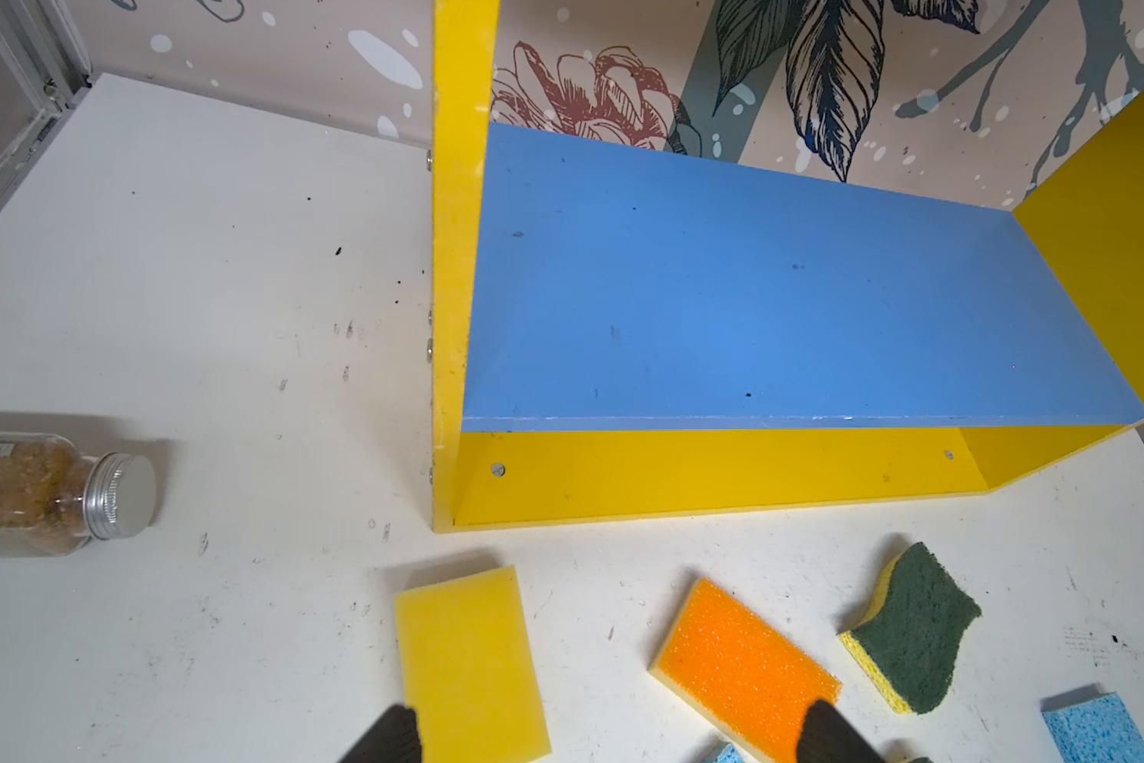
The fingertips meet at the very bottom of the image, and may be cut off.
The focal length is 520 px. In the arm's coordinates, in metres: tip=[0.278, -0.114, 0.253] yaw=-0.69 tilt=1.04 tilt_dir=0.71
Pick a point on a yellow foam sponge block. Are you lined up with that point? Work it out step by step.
Yellow foam sponge block: pixel (473, 694)
Where the gripper would land if lowered straight down: (483, 755)
Error right in the image ~ -0.009 m
Error up in the image ~ 0.026 m
Image right, in the arm's axes = (cos(yaw), sin(yaw)) = (cos(-0.69), sin(-0.69)) = (0.771, -0.637)
Image up, in the arm's axes = (-sin(yaw), cos(yaw)) = (0.637, 0.771)
Move = error right * image right + error up * image up = -0.009 * (0.771, -0.637) + 0.026 * (0.637, 0.771) = (0.010, 0.026) m
Target = tip + move = (0.278, -0.114) + (0.010, 0.026) = (0.288, -0.088) m
Distance to move = sqrt(0.010**2 + 0.026**2) = 0.028 m
Lined up (within 0.02 m)? 0.028 >= 0.02, so no
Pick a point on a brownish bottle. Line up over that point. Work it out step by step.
Brownish bottle: pixel (5, 486)
Where the gripper would land if lowered straight down: (483, 755)
Error right in the image ~ -0.239 m
Error up in the image ~ 0.103 m
Image right, in the arm's axes = (cos(yaw), sin(yaw)) = (cos(-0.69), sin(-0.69)) = (0.771, -0.637)
Image up, in the arm's axes = (-sin(yaw), cos(yaw)) = (0.637, 0.771)
Move = error right * image right + error up * image up = -0.239 * (0.771, -0.637) + 0.103 * (0.637, 0.771) = (-0.119, 0.232) m
Target = tip + move = (0.278, -0.114) + (-0.119, 0.232) = (0.159, 0.118) m
Distance to move = sqrt((-0.119)**2 + 0.232**2) = 0.261 m
Lined up to begin with (within 0.02 m)? 0.261 >= 0.02, so no
